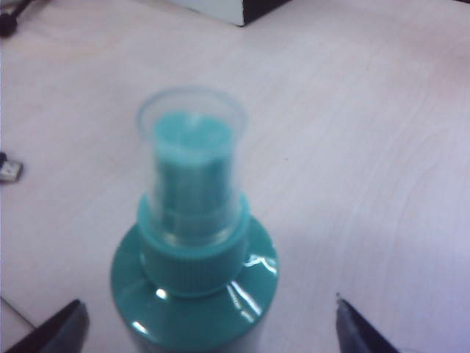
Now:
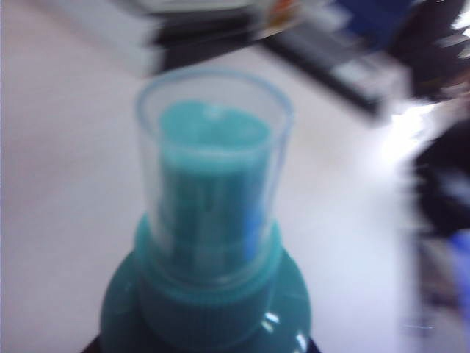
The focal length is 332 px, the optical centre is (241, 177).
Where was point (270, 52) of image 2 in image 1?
out of view
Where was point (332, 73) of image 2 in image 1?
out of view
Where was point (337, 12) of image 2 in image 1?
out of view
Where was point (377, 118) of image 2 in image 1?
out of view
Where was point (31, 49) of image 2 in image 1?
[159, 26]
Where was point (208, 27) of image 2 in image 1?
out of view
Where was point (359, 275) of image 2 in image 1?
out of view
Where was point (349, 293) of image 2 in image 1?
out of view
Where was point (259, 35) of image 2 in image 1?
out of view
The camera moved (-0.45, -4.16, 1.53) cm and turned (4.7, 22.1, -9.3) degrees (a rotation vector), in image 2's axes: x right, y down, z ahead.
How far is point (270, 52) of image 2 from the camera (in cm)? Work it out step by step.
Match in image 1: out of view, so can't triangulate
Depth ≈ 63.1 cm
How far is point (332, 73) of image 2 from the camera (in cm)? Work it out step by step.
Match in image 1: out of view, so can't triangulate
Depth ≈ 63.0 cm
